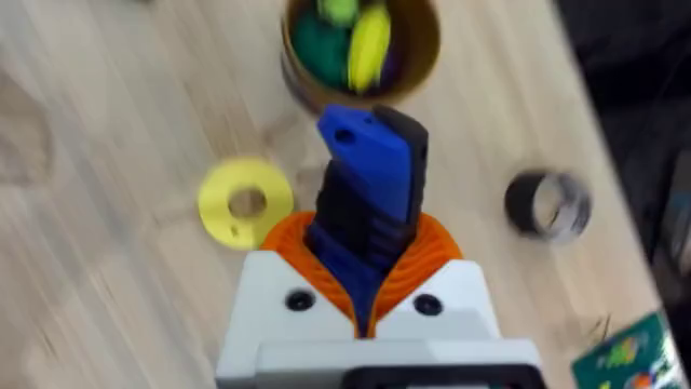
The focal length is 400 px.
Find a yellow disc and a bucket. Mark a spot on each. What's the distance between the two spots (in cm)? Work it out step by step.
Yellow disc: pixel (243, 173), depth: about 38.3 cm
Bucket: pixel (416, 34), depth: about 38.0 cm
Gap in the image plane: about 21.4 cm
Depth gap = 38.3 - 38.0 = 0.3 cm
Distance = sqrt(gap in the image plane^2 + depth gap^2) = sqrt(21.4^2 + 0.3^2) = 21.4 cm
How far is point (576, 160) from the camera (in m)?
0.527
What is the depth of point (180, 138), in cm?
38.0
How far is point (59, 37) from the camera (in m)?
0.349
